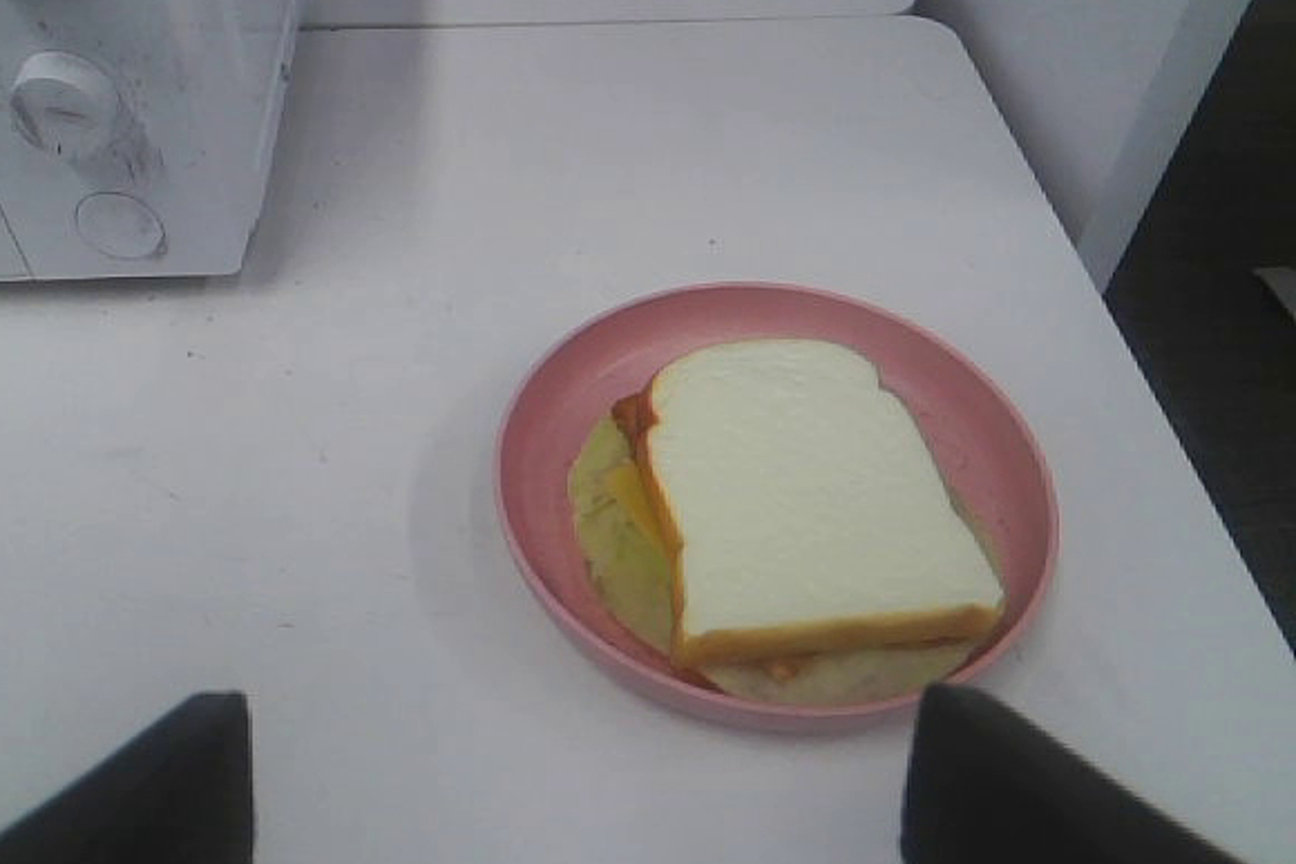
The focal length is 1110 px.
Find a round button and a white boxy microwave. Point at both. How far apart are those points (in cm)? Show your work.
Round button: at (117, 222), depth ≈ 48.2 cm
White boxy microwave: at (61, 130), depth ≈ 42.9 cm
Offset across the image ≈ 2.3 cm
Depth offset = 48.2 − 42.9 = 5.3 cm
Distance = √(offset across the image² + depth offset²) = √(2.3² + 5.3²) = 5.8 cm
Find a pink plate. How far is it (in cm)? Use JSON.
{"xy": [979, 443], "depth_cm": 45.1}
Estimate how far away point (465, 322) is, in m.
0.52
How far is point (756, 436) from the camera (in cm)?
40.3
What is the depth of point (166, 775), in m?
0.10
